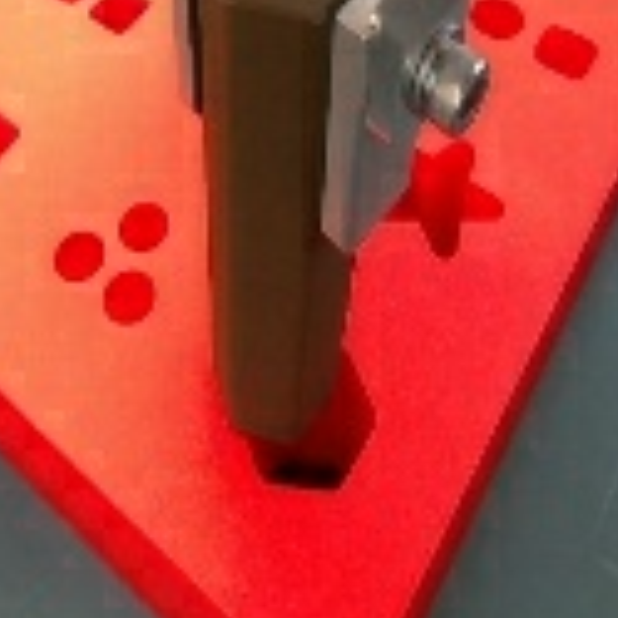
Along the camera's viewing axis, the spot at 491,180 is 23.9 centimeters out.
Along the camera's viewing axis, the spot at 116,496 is 18.8 centimeters out.
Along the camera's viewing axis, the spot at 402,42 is 12.1 centimeters out.
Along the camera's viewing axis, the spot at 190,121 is 25.0 centimeters out.
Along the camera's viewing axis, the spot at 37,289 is 21.7 centimeters out.
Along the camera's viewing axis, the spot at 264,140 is 13.8 centimeters out.
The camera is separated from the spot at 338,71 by 12.4 centimeters.
